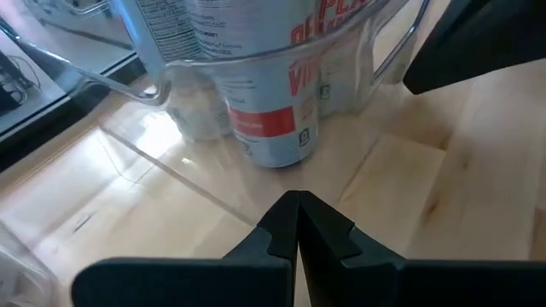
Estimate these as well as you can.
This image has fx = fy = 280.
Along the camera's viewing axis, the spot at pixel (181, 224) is 15.8 cm out.
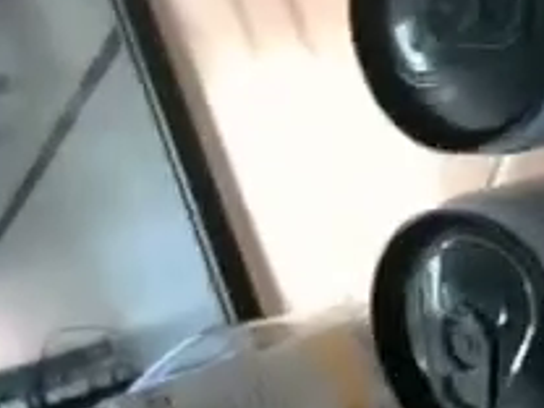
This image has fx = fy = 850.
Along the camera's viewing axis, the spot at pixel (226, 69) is 52.3 cm out.
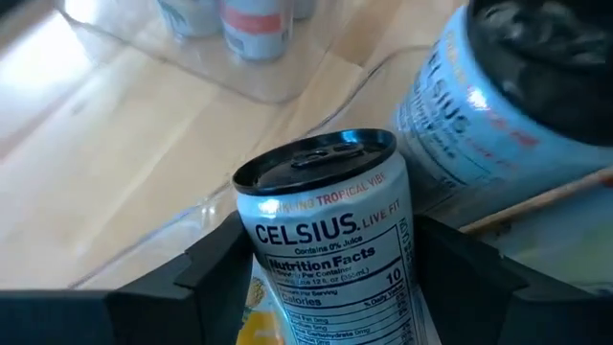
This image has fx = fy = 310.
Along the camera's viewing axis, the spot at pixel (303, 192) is 7.8 cm out.
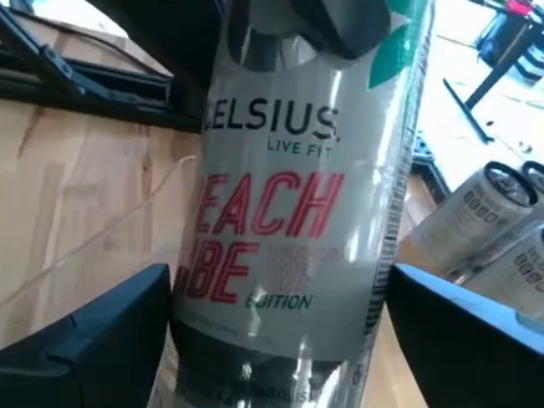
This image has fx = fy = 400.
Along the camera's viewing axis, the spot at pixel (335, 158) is 8.8 cm out.
